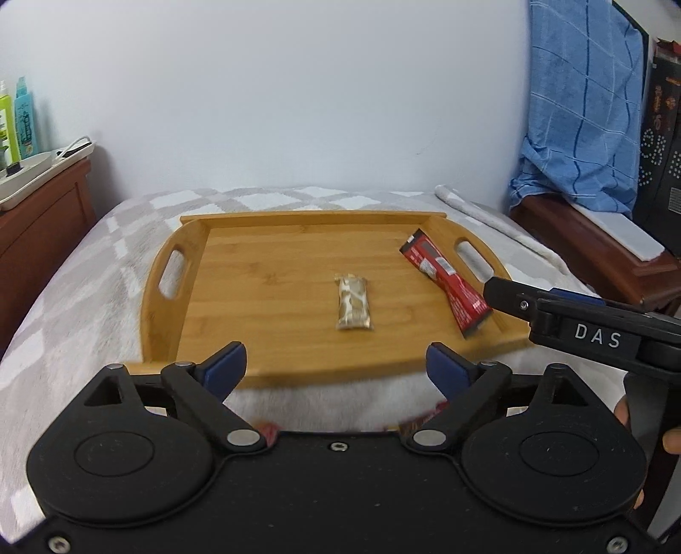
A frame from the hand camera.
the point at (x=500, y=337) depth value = 25.0 cm.
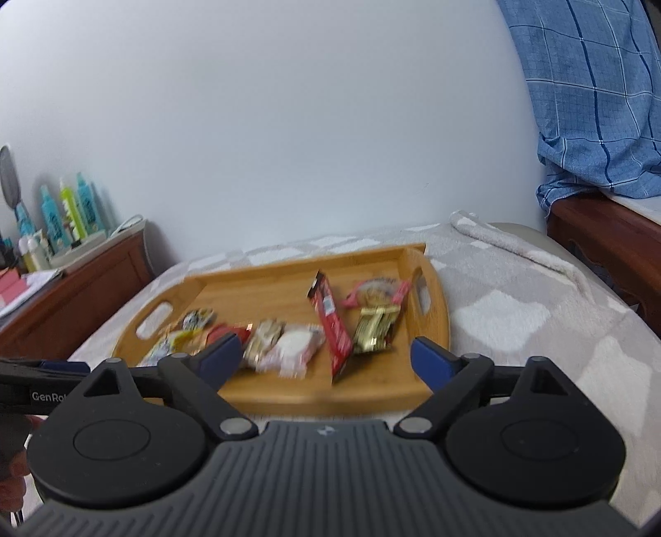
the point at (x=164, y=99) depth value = 58.4 cm.
